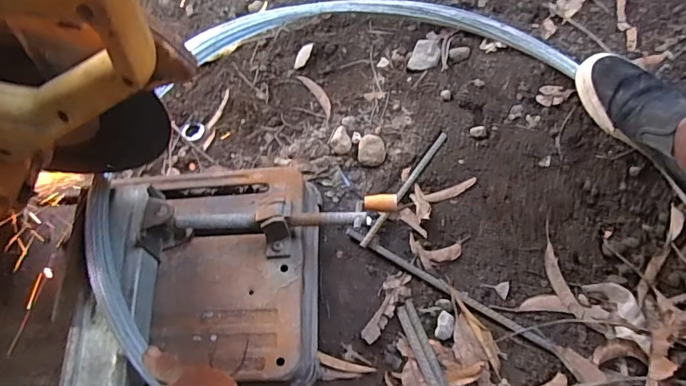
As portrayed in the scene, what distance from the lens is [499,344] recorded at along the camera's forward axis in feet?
1.925

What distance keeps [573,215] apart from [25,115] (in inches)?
24.41

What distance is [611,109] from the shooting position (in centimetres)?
62.7

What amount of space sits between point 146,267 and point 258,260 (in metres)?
0.129

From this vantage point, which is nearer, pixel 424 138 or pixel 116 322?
pixel 116 322

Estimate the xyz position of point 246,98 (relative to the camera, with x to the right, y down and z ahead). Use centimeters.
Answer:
(-15.6, -15.2, 77.1)

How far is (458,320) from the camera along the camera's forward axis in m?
0.600

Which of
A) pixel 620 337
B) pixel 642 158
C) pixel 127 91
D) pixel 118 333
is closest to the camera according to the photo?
pixel 127 91

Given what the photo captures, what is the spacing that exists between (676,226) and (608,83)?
20.3 cm

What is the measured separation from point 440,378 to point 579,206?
11.59 inches

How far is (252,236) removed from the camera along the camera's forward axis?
59.4 centimetres

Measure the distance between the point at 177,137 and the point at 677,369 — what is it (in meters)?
0.733

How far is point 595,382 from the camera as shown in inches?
21.34

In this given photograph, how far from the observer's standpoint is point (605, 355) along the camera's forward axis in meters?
0.563

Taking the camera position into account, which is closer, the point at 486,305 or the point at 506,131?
the point at 486,305

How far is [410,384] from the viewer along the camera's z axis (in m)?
0.582

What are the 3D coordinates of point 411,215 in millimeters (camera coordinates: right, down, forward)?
(94, 31, 658)

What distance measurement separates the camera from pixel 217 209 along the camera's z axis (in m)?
0.619

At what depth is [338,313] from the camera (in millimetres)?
631

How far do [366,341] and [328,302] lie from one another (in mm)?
72

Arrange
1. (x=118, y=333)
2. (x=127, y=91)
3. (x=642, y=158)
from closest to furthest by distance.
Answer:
1. (x=127, y=91)
2. (x=118, y=333)
3. (x=642, y=158)

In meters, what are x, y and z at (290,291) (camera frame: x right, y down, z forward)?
(-0.061, 0.115, 0.560)

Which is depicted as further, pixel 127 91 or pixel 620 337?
pixel 620 337
